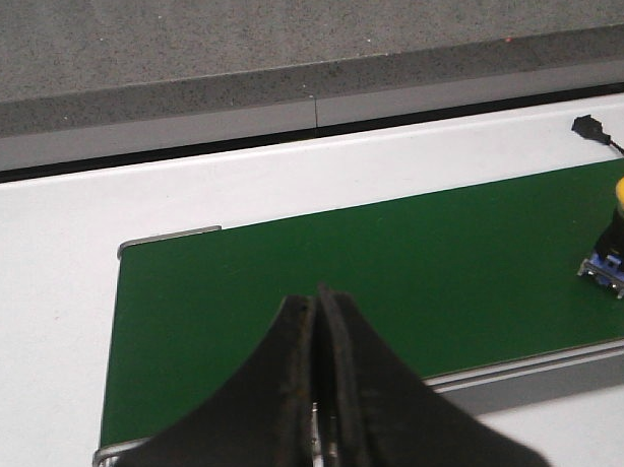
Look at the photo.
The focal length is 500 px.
Find out if the surface at (437, 217) is farther than 83 centimeters from the camera
(A) Yes
(B) No
B
Looking at this photo, would you say the surface at (122, 387) is nearer to the camera than the surface at (385, 70)?
(A) Yes
(B) No
A
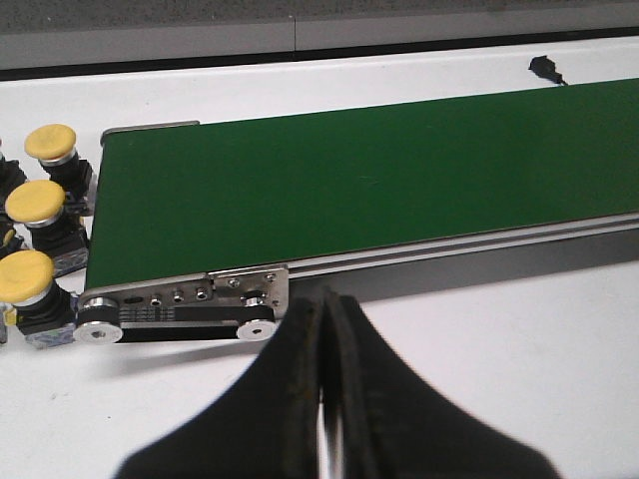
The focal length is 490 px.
Find out if the surface at (284, 292) is farther than 60 centimeters from the camera
(A) Yes
(B) No
B
Looking at this photo, would you say the surface at (70, 392) is nearer to the camera than the surface at (406, 426)?
(A) No
(B) Yes
A
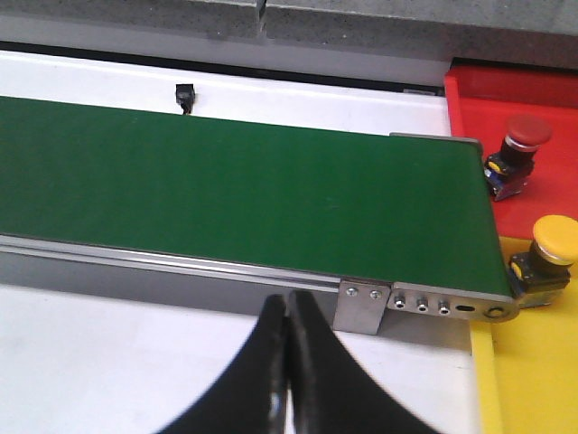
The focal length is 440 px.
Find out if the surface at (548, 14) is farther than 100 centimeters from the camera
(A) Yes
(B) No
B
Looking at this photo, would you say the surface at (423, 64) is nearer to the camera than the surface at (54, 114)?
(A) No
(B) Yes
A
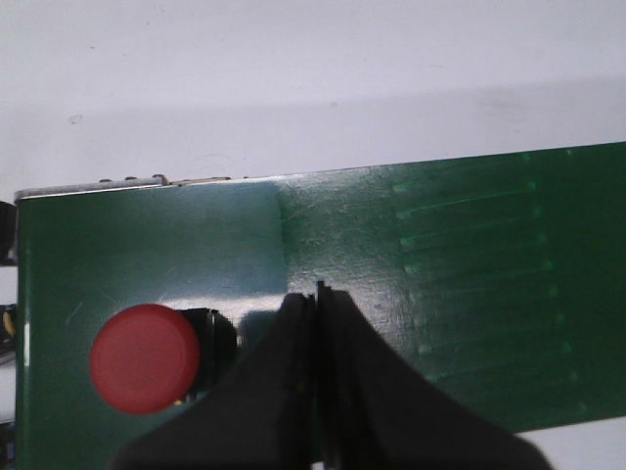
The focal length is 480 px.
Find out if the surface at (16, 152) is farther than 10 centimeters from the camera
(A) No
(B) Yes
B
Looking at this photo, would you say the surface at (266, 345) is nearer to the camera than the surface at (516, 19)?
(A) Yes
(B) No
A
